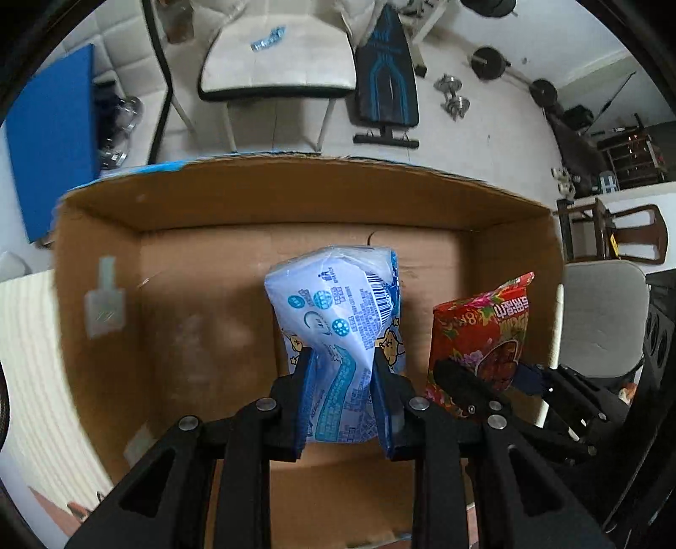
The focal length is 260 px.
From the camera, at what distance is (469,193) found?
136 millimetres

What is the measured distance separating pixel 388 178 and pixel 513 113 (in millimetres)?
2055

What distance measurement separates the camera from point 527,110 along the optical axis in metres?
1.306

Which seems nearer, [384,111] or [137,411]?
[137,411]

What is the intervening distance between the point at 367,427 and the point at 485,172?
142.8 centimetres

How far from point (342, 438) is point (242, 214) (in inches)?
5.98

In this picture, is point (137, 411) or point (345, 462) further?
point (345, 462)

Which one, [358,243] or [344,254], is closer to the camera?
[344,254]

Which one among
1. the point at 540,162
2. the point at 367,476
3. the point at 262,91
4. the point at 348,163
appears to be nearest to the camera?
the point at 348,163

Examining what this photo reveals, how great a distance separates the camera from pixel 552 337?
152 millimetres

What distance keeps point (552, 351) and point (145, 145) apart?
76.3 centimetres

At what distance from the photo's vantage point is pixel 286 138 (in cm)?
87.4

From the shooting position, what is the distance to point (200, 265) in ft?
0.605

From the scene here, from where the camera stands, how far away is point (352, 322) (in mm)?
113

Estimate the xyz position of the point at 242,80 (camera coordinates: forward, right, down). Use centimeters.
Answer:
(45.2, -23.9, -50.9)

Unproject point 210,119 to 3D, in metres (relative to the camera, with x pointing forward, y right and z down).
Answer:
(0.786, -0.523, -0.681)

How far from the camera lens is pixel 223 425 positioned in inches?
2.67

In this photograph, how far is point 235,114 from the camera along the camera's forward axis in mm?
813

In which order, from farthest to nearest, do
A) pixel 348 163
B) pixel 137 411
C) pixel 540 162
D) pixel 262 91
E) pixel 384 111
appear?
pixel 540 162 → pixel 384 111 → pixel 262 91 → pixel 137 411 → pixel 348 163

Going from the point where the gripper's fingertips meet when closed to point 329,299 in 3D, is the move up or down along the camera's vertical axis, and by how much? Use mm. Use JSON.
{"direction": "up", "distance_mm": 30}

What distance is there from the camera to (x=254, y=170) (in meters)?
0.105

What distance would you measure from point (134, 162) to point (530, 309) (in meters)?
0.726

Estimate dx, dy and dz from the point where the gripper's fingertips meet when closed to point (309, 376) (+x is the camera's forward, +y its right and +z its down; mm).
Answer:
(-34, -12, -1)

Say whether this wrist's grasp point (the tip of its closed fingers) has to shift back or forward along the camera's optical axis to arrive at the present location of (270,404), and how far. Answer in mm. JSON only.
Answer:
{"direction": "back", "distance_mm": 56}

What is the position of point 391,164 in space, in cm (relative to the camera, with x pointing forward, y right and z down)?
(11.1, 2.4, -5.8)

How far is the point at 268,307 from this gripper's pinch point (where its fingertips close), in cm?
9.2

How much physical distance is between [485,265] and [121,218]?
30.7 centimetres
